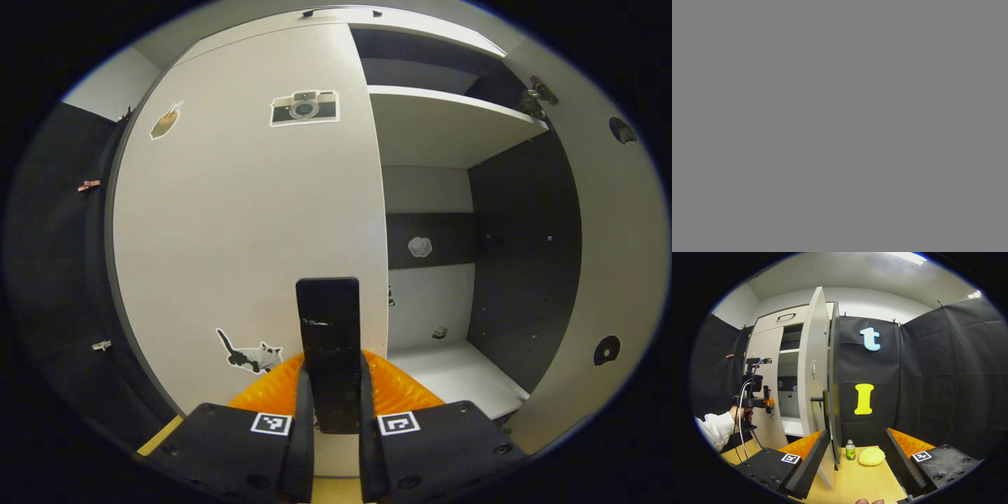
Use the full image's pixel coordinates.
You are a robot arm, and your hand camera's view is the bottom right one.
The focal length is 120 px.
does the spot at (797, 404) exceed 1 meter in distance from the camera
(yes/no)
no
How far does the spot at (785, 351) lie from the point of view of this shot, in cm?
43.9 centimeters
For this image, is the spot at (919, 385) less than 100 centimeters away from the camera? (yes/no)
yes
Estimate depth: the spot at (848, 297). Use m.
0.972 meters
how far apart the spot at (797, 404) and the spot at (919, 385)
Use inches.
34.0 inches
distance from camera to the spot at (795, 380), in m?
0.649 meters
